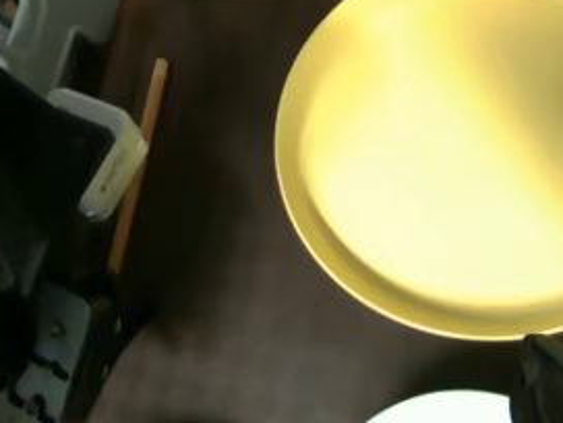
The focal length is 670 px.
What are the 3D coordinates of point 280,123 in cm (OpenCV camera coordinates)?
(-0.1, -4.4, 33.0)

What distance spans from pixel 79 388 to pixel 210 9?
225 mm

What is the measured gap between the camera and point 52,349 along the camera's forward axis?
0.248m

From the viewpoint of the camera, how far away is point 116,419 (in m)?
0.338

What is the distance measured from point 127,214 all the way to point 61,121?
117mm

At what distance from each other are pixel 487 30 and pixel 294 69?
0.096 m

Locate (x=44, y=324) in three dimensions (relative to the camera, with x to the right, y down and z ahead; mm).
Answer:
(-88, 42, 249)

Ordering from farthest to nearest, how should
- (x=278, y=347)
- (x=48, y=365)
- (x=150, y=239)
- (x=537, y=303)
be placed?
(x=150, y=239) > (x=278, y=347) > (x=537, y=303) > (x=48, y=365)

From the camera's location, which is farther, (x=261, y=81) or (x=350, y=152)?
(x=261, y=81)

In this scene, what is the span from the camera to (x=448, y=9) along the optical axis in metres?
0.333

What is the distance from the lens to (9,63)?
1.103 ft

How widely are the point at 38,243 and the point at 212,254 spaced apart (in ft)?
0.402

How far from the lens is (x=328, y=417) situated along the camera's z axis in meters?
0.310

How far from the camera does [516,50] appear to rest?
32.1 cm

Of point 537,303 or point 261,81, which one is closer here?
point 537,303

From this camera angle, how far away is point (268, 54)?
0.362 m

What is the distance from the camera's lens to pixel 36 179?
248 millimetres

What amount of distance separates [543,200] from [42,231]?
0.211m

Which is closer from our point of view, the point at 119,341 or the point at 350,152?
the point at 119,341

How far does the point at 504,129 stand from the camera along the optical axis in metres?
0.314

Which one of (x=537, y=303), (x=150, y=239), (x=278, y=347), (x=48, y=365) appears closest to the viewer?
(x=48, y=365)

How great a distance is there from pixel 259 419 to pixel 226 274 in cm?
6.9

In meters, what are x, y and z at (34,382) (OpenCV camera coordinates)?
(-0.092, 0.063, 0.251)
